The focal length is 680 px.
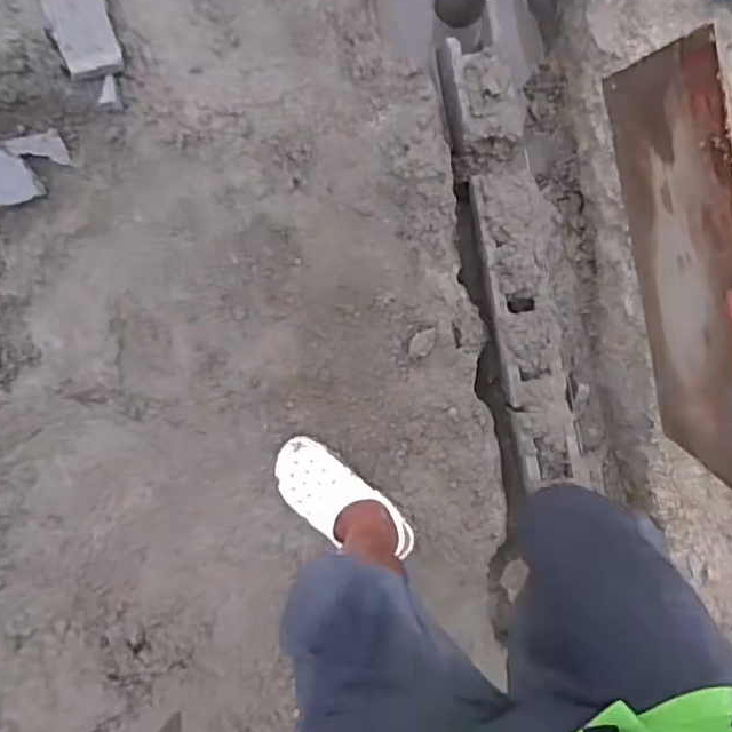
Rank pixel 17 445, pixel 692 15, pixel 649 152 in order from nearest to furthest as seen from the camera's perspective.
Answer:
pixel 649 152, pixel 692 15, pixel 17 445

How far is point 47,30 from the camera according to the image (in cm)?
107.6

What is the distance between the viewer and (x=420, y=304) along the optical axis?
1109 mm

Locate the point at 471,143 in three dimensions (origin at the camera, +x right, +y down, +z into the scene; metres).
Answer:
(0.187, -0.381, 1.117)

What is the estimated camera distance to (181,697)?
1153 millimetres

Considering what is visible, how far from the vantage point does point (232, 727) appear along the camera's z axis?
118.4 centimetres

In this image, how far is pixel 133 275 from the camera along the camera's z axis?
113.8 cm

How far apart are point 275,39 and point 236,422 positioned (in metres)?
0.626

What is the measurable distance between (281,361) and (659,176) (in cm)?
68.6

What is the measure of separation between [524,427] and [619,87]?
0.639 m

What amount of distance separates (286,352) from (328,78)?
1.485ft

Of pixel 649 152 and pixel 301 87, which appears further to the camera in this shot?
pixel 301 87

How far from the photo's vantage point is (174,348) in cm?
114.3

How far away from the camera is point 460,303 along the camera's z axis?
3.729 ft

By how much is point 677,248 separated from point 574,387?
2.134ft

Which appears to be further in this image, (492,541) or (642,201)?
(492,541)

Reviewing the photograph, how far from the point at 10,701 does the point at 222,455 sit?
46.5cm

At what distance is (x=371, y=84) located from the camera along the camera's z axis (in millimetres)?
1079

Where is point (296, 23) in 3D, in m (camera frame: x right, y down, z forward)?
(-0.103, -0.554, 1.077)

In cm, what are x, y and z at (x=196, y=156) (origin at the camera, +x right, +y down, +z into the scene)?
(-26.3, -34.1, 110.7)

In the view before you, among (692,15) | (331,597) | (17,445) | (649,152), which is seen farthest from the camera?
(17,445)

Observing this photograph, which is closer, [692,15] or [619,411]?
[692,15]

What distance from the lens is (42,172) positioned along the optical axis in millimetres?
1116
